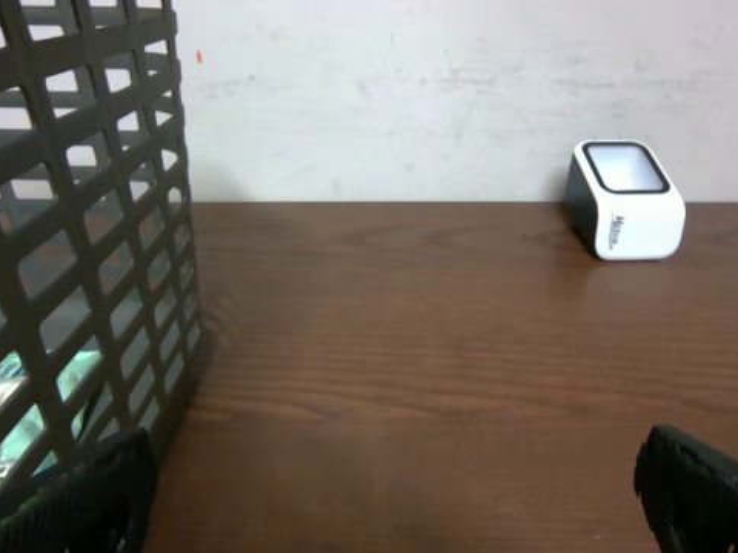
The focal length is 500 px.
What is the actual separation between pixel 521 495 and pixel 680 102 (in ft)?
1.615

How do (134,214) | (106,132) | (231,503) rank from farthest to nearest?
1. (231,503)
2. (134,214)
3. (106,132)

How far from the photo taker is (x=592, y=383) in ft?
1.118

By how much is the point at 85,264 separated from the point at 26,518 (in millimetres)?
142

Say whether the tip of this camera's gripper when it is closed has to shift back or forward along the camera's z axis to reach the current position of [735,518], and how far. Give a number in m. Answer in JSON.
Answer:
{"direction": "back", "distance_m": 0.027}

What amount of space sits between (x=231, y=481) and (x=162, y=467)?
0.043 meters

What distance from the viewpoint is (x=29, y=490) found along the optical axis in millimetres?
68

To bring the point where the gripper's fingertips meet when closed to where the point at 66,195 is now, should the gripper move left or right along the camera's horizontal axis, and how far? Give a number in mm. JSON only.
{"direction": "left", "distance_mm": 107}

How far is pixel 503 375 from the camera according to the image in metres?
0.349

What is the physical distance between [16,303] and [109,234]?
0.190 ft

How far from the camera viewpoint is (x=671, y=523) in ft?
0.273

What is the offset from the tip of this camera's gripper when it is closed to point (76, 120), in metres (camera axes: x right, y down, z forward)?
(-0.104, -0.088, 0.081)

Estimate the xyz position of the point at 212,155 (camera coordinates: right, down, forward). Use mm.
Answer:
(-181, -141, 590)

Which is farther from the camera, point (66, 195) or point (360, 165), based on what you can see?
point (360, 165)

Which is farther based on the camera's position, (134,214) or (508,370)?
(508,370)

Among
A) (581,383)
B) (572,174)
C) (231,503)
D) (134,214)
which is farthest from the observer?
(572,174)

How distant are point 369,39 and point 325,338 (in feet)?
1.063

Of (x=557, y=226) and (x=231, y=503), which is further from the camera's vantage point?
(x=557, y=226)

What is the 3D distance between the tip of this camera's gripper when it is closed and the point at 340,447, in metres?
0.219

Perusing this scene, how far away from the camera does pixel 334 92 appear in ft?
1.800

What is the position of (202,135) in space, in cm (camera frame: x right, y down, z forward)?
(-19.0, -16.1, 57.9)

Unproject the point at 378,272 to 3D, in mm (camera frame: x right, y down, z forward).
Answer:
(10, -4, 472)

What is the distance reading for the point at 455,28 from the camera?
0.510 m

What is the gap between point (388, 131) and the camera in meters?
0.567

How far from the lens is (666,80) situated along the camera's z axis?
20.77 inches

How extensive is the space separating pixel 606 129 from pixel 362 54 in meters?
0.289

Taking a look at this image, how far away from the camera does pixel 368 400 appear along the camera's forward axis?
0.335 metres
